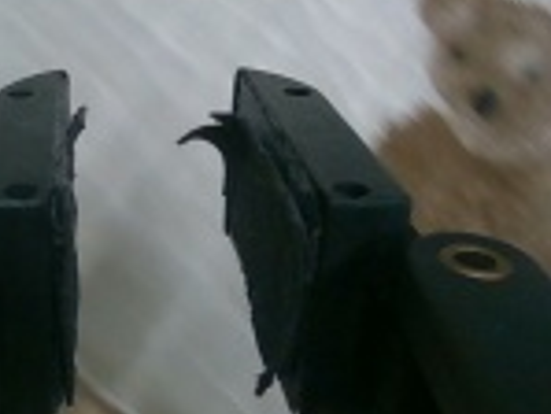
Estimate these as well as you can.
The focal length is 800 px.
The distance between the lens and the surface at (5,138) is 8.4 cm.
In camera coordinates, the surface at (83,42) has a depth of 13.9 cm.
The surface at (68,293) appears at a camera distance of 8.4 cm.
Seen from the camera, the surface at (257,260) lies at a depth of 9.5 cm.
The camera sees the surface at (397,367) at a depth of 8.1 cm.
